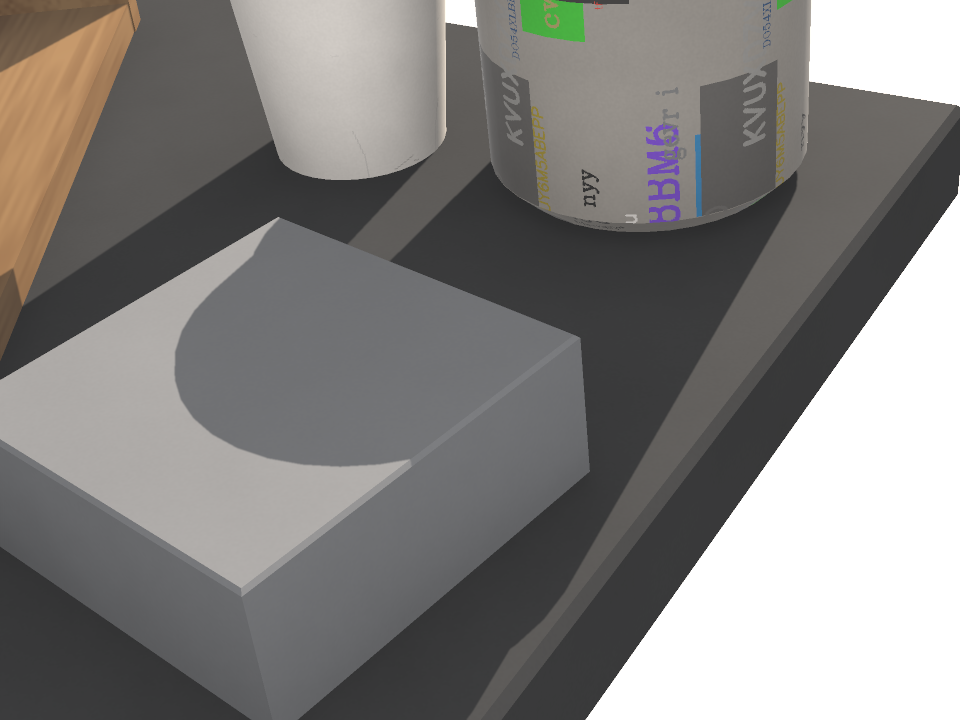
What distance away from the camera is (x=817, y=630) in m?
1.448

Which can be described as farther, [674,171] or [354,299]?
[674,171]

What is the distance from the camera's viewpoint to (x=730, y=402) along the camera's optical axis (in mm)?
321

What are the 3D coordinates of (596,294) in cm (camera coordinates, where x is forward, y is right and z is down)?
(35.9, 2.7, -1.5)

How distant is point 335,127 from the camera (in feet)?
1.330

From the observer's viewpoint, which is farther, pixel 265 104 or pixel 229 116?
pixel 229 116

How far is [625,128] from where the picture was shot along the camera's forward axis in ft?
1.172

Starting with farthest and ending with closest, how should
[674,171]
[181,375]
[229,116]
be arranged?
[229,116] → [674,171] → [181,375]

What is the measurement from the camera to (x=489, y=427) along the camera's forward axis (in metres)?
0.274

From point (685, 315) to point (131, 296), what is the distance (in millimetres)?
134

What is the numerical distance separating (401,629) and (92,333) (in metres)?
0.086

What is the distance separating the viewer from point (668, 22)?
1.121ft

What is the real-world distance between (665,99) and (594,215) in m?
0.035

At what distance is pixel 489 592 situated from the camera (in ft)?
0.923

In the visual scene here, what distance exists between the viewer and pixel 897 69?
2.389m

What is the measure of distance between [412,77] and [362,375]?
0.470 feet

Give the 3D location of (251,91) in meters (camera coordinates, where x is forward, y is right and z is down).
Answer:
(0.468, -0.069, -0.081)

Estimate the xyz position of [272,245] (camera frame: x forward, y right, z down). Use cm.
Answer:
(32.4, -4.3, -2.4)

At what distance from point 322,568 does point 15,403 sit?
7.4cm

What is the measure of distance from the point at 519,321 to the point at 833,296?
0.100 metres

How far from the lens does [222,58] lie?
491 mm

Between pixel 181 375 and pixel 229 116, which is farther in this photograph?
pixel 229 116

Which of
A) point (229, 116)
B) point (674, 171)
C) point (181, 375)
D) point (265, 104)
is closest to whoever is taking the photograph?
point (181, 375)
